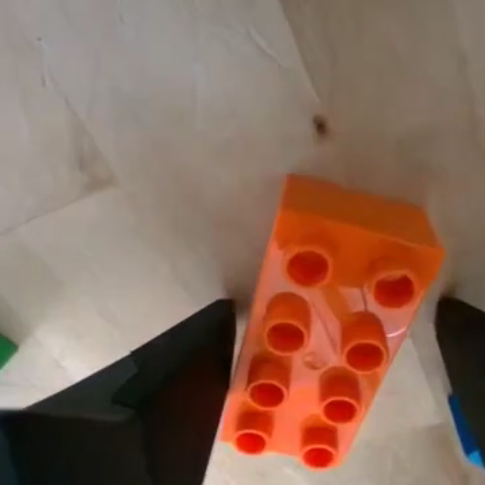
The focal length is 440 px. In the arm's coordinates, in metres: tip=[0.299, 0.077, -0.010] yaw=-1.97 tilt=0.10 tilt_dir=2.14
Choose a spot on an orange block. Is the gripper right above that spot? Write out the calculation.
Orange block: pixel (333, 330)
Where the gripper would land: (343, 323)
Gap right in the image ≈ -0.003 m
Gap up in the image ≈ 0.010 m
Image right, in the arm's axes = (cos(yaw), sin(yaw)) = (cos(-1.97), sin(-1.97)) = (-0.389, -0.921)
Image up, in the arm's axes = (-sin(yaw), cos(yaw)) = (0.921, -0.389)
Move = gap right * image right + gap up * image up = -0.003 * (-0.389, -0.921) + 0.010 * (0.921, -0.389) = (0.010, -0.001) m
Goal = tip + move = (0.299, 0.077) + (0.010, -0.001) = (0.309, 0.076) m
Length of the move = sqrt(0.010^2 + (-0.001)^2) = 0.010 m
Lined up (within 0.02 m)? 0.010 < 0.02, so yes
